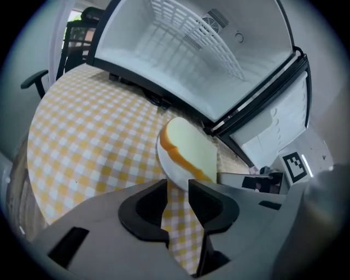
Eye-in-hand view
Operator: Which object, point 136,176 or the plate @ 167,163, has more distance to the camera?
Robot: the plate @ 167,163
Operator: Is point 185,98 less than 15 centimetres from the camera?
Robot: no
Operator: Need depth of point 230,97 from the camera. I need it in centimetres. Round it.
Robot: around 23 centimetres
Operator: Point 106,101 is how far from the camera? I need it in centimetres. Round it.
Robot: around 13 centimetres
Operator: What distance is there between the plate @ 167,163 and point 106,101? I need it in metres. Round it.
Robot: around 0.17 metres
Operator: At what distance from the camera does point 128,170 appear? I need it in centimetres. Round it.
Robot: around 10 centimetres
